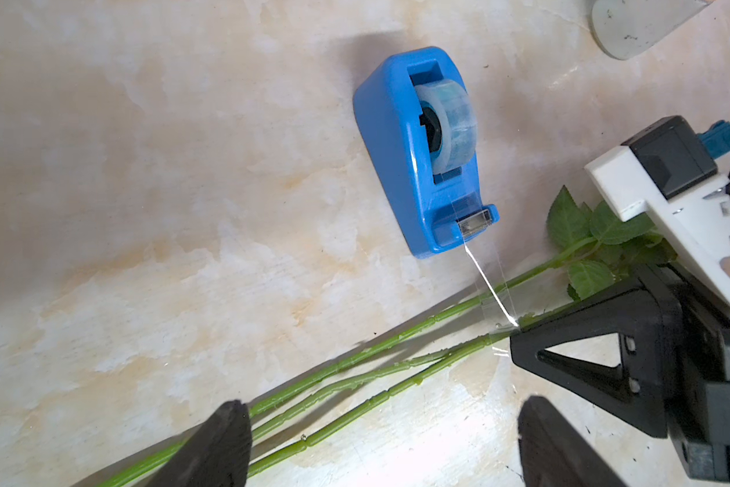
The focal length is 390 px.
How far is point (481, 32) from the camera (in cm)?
32.2
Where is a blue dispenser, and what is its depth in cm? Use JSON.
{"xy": [443, 213], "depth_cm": 24.4}
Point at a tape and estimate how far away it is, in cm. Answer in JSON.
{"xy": [443, 95], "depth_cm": 22.2}
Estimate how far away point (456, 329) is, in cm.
26.4
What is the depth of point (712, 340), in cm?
17.0
